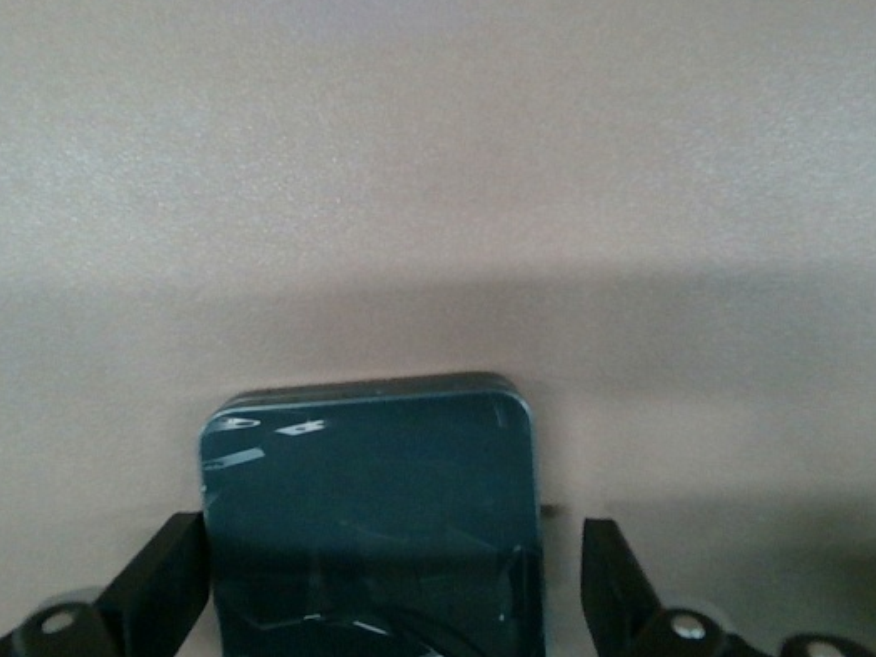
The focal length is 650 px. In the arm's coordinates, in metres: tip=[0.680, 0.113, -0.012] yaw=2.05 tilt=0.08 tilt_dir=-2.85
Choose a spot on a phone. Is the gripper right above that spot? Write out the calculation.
Phone: pixel (374, 506)
Spot straight below the gripper: (400, 534)
Error right in the image ≈ -0.004 m
Error up in the image ≈ 0.016 m
Image right, in the arm's axes = (cos(yaw), sin(yaw)) = (cos(2.05), sin(2.05)) = (-0.461, 0.887)
Image up, in the arm's axes = (-sin(yaw), cos(yaw)) = (-0.887, -0.461)
Move = error right · image right + error up · image up = -0.004 · (-0.461, 0.887) + 0.016 · (-0.887, -0.461) = (-0.012, -0.011) m
New position = tip + move = (0.680, 0.113) + (-0.012, -0.011) = (0.668, 0.102) m
Distance to move = √((-0.012)² + (-0.011)²) = 0.016 m
Lined up (within 0.02 m)? 0.016 < 0.02, so yes
